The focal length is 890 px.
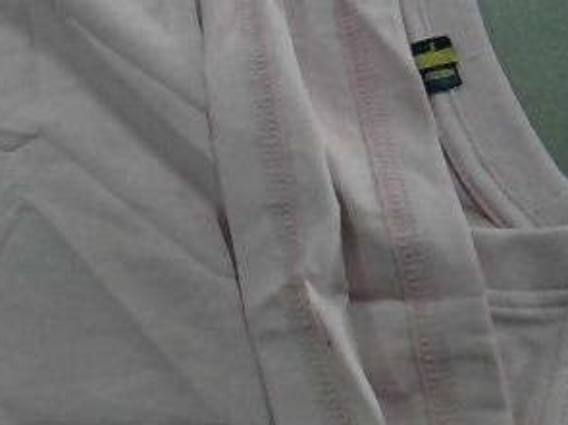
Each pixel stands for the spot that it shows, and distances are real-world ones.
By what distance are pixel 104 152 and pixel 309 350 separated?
0.087 m

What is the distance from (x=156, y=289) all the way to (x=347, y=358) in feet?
0.187

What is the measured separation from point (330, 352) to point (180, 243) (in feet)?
0.175

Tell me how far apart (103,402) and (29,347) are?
0.028m

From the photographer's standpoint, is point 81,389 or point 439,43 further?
point 439,43

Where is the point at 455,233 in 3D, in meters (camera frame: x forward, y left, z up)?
(0.245, -0.046, -0.006)

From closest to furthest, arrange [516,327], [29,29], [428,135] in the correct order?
[516,327], [428,135], [29,29]

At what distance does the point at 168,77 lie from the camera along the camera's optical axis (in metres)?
0.272

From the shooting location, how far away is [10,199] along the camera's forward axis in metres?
0.265

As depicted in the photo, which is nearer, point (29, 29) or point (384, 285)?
point (384, 285)

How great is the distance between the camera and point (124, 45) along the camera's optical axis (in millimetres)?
277

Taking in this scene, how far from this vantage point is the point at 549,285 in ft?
0.779

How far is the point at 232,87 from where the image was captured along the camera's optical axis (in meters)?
0.267

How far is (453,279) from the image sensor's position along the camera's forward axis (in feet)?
0.789

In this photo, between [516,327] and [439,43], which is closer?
[516,327]

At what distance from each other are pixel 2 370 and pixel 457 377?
12.4cm

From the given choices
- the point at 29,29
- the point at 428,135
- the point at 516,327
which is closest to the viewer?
the point at 516,327

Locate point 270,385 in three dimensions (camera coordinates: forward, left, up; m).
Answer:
(0.237, 0.004, -0.046)

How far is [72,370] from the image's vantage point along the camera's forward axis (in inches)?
9.63

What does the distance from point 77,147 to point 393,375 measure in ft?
0.380

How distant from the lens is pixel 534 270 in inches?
9.41

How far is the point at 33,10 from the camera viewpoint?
28.7cm

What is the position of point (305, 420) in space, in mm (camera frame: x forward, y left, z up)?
(232, -5, -54)
